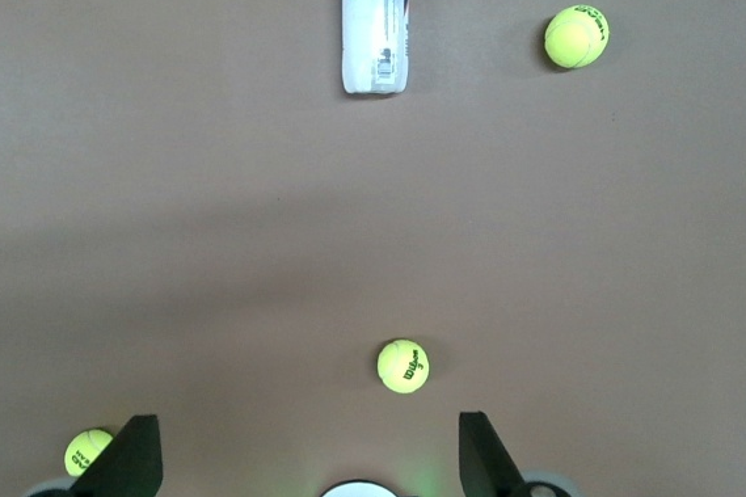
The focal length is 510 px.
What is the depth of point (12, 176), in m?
0.658
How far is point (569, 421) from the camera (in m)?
0.739
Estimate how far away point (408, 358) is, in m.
0.661
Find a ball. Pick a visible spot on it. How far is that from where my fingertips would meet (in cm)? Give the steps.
Where the fingertips would meet: at (310, 421), depth ≈ 16.4 cm
Ball: at (578, 30), depth ≈ 55.3 cm
Ahead = object depth - fingertip depth = 55.3 - 16.4 = 38.9 cm
Right of the fingertips ≈ 26.9 cm
Down from the fingertips ≈ -28.6 cm
Distance = √(ahead² + right² + down²) = √(38.9² + 26.9² + (-28.6)²) = 55.3 cm
